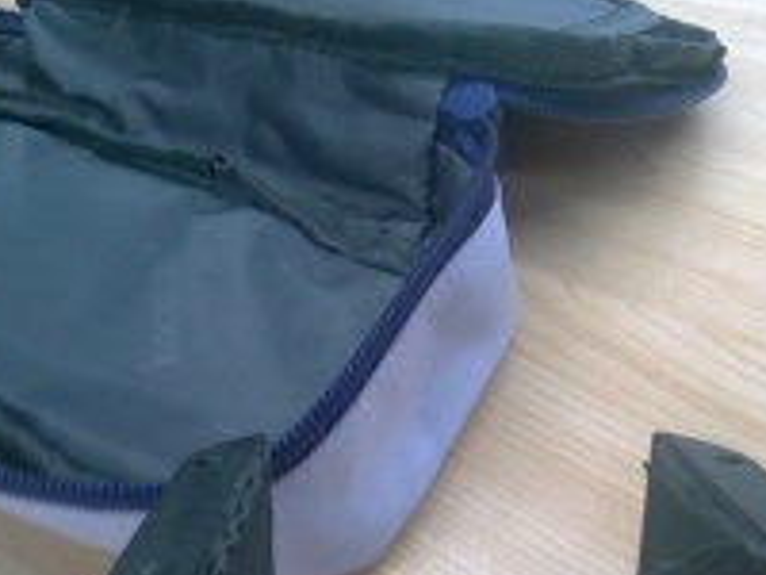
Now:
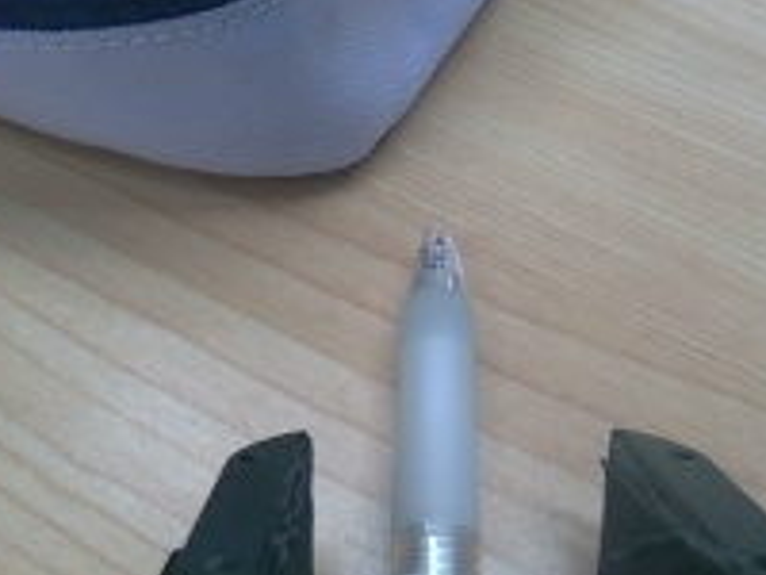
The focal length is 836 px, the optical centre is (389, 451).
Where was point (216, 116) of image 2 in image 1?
hidden
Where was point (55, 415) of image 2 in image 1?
out of view
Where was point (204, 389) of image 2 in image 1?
out of view
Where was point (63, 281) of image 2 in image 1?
out of view
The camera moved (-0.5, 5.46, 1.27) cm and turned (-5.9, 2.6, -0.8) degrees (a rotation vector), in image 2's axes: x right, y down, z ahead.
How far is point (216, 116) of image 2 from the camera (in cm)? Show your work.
Same point in image 1: hidden, so can't triangulate
Depth by eye ≈ 12.9 cm
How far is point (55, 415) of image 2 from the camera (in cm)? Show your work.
Same point in image 1: out of view, so can't triangulate
Depth by eye ≈ 12.7 cm
